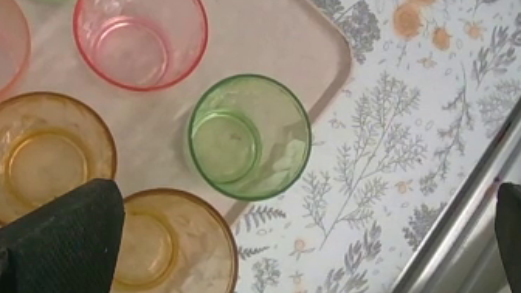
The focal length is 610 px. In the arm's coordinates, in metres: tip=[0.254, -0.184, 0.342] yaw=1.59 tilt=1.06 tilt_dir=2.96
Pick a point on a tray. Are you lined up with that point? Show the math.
Tray: pixel (270, 31)
Spot straight below the gripper: (190, 205)
Offset right in the picture ≈ 0.082 m
Offset up in the picture ≈ 0.146 m
Picture right, in the arm's axes = (cos(yaw), sin(yaw)) = (cos(1.59), sin(1.59)) = (-0.019, 1.000)
Picture up, in the arm's axes = (-sin(yaw), cos(yaw)) = (-1.000, -0.019)
Move = offset right × picture right + offset up × picture up = 0.082 × (-0.019, 1.000) + 0.146 × (-1.000, -0.019) = (-0.148, 0.079) m
Goal = tip + move = (0.254, -0.184) + (-0.148, 0.079) = (0.106, -0.105) m
Length of the move = √((-0.148)² + 0.079²) = 0.168 m
Lined up (within 0.02 m)? 0.168 ≥ 0.02, so no
